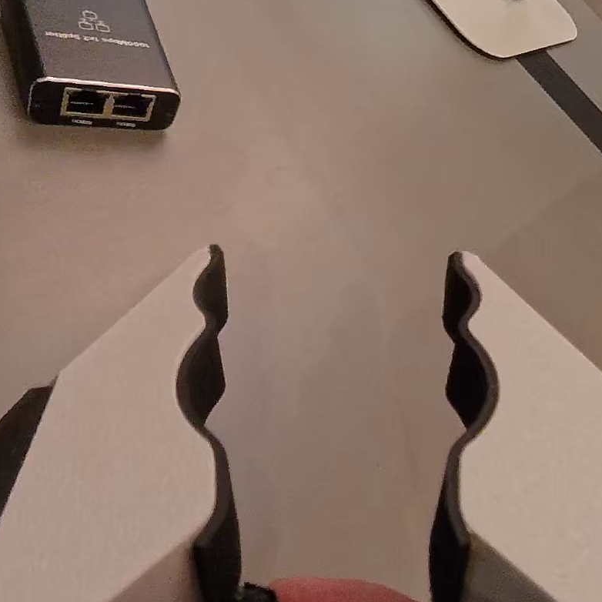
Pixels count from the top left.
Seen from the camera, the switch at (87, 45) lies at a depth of 0.231 meters.
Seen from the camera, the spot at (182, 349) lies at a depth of 0.101 meters.
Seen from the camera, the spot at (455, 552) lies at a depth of 0.070 meters.
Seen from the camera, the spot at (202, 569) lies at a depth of 0.071 meters.
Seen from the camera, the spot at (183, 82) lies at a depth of 0.275 meters.
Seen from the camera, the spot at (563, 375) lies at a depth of 0.093 meters.
